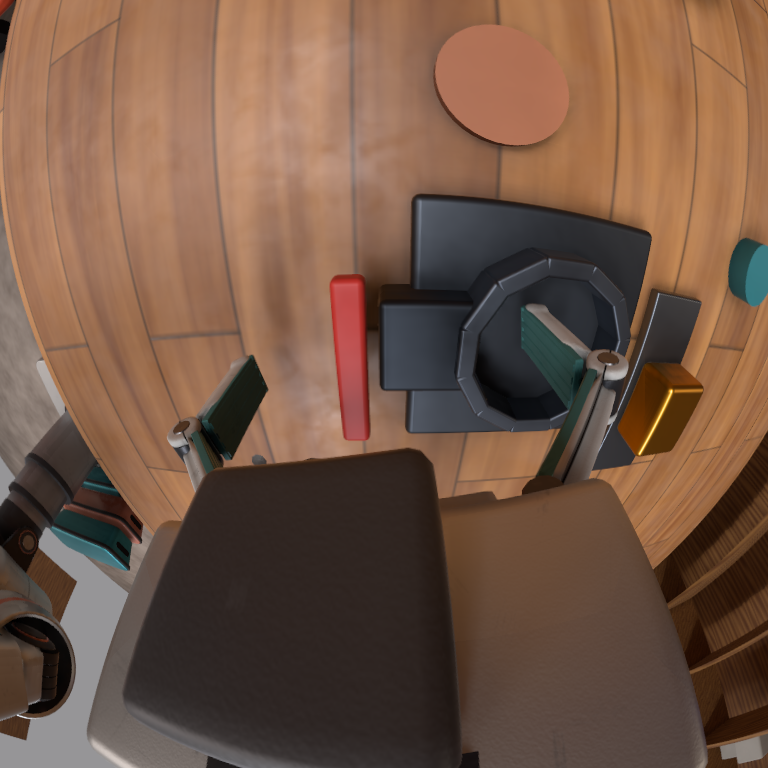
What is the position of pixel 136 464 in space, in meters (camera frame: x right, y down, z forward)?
(-0.270, 0.088, 0.286)

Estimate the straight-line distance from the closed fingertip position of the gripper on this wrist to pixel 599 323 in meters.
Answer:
0.139

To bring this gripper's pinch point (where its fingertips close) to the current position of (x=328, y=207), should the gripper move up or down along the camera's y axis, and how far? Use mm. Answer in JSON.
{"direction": "up", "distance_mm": 78}

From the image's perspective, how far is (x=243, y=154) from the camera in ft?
0.470

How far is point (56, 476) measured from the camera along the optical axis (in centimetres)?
46.1

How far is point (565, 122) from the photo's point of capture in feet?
0.422

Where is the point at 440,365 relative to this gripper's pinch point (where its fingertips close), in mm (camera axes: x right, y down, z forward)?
(30, 9, 7)

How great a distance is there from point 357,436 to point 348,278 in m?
0.085

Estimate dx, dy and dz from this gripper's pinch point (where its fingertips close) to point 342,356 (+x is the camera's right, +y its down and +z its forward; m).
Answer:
(-0.020, 0.006, -0.021)

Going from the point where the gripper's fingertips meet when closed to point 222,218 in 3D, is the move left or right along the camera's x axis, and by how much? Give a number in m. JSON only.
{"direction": "left", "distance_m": 0.096}

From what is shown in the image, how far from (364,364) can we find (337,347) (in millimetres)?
15

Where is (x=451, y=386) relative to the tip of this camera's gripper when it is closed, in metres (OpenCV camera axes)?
(0.037, 0.020, 0.015)

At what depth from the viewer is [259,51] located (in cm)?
10.7

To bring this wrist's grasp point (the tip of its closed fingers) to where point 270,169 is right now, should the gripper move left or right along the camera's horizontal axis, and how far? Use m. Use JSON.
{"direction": "left", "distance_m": 0.064}

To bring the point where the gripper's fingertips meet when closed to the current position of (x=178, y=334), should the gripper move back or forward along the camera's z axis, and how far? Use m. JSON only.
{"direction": "forward", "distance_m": 0.033}

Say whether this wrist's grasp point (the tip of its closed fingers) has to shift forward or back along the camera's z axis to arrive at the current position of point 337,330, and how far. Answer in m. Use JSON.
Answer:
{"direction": "back", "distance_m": 0.028}

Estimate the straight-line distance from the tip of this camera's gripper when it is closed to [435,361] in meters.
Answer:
0.028

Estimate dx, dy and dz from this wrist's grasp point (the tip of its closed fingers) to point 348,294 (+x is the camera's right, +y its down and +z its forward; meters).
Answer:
(-0.016, -0.019, -0.037)

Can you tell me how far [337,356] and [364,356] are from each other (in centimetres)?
1.2

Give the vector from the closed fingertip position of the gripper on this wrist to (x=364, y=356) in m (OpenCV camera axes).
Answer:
(-0.010, 0.006, -0.020)
